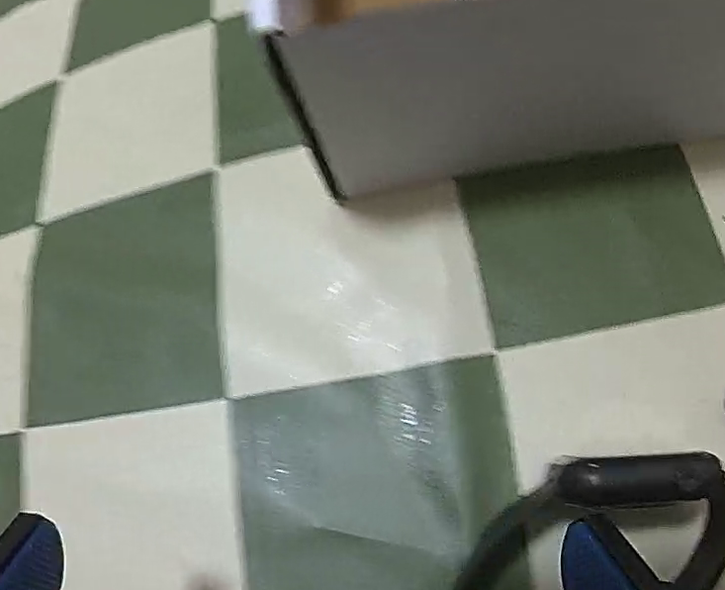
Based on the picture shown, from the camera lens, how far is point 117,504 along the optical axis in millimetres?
161

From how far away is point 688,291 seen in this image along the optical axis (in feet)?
0.513

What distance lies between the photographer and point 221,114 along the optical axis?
0.210m

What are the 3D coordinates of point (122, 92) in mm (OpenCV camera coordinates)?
(-97, -85, 227)

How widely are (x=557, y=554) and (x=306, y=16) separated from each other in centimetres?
17.3

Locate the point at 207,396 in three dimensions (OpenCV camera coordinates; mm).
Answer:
(-45, 29, 170)

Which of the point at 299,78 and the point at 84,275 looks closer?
the point at 299,78

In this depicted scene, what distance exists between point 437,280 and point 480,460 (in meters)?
0.052

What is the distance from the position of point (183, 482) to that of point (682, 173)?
17.7 cm

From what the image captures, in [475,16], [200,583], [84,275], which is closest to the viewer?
[475,16]

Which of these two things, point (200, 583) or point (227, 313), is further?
point (227, 313)

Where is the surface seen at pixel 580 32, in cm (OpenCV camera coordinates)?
(5.2, -6.2, 12.8)

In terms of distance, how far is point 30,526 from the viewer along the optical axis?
9.3 cm

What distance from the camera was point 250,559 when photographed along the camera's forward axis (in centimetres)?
14.9

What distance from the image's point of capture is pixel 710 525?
117 mm

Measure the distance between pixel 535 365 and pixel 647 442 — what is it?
37 millimetres

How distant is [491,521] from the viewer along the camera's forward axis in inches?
5.65

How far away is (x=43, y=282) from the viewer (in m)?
0.197

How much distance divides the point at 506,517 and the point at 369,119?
106 mm

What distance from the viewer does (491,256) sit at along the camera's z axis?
171 mm

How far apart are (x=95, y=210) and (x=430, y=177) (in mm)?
120

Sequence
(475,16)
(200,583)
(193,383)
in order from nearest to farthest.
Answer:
(475,16), (200,583), (193,383)

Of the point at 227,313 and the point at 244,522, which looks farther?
the point at 227,313
